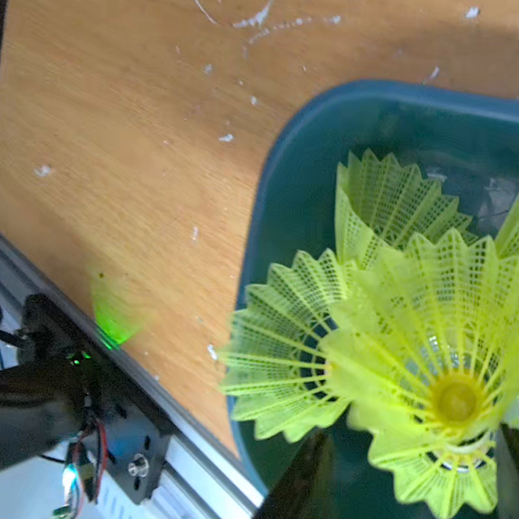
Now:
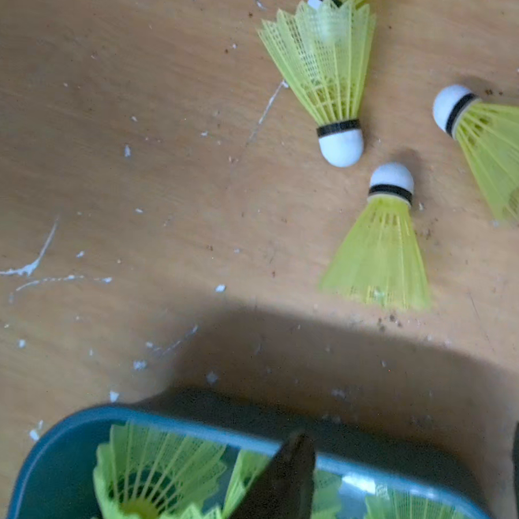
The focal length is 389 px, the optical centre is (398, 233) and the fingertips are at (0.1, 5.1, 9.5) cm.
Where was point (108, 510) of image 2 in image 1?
[348, 231]
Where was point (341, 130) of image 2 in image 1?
out of view
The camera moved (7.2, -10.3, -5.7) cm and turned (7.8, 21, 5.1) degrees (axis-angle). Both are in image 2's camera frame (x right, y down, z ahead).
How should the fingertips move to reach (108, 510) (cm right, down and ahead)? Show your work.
Match in image 1: (348, 231)
Lens distortion: small, but non-square pixels can throw off triangulation
Depth by eye ≈ 18.9 cm
Right of the camera ≈ -14.2 cm
Down from the camera ≈ 12.6 cm
From the fingertips = (right, down, depth) - fingertips = (-14.2, 12.6, 18.9) - (0.1, 5.1, 9.5) = (-14.3, 7.5, 9.4) cm
Between the fingers? no
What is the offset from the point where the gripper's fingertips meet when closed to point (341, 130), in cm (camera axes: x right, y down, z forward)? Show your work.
Match in image 1: out of view, so can't triangulate
Depth by eye ≈ 22.6 cm
Right of the camera ≈ -3.3 cm
Down from the camera ≈ -5.5 cm
From the fingertips = (right, down, depth) - fingertips = (-3.3, -5.5, 22.6) - (0.1, 5.1, 9.5) = (-3.4, -10.6, 13.1) cm
Between the fingers? no
